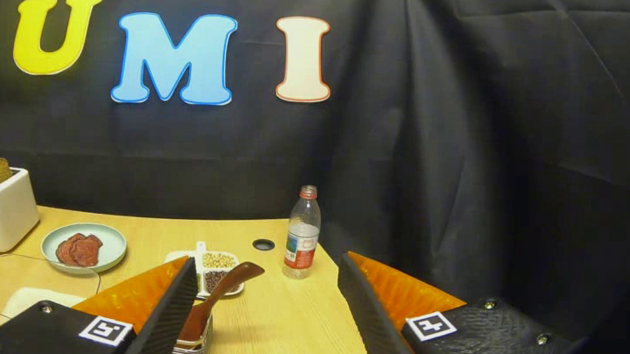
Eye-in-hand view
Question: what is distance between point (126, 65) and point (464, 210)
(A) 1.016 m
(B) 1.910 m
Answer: A

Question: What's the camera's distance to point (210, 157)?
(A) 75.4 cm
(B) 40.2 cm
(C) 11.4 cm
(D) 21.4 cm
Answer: A

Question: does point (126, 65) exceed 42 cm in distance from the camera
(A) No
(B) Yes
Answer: B

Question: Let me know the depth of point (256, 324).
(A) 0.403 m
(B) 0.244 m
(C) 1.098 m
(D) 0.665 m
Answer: A

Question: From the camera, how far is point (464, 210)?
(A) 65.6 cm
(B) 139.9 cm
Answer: A

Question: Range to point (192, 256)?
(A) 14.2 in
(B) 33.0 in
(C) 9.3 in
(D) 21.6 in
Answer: D

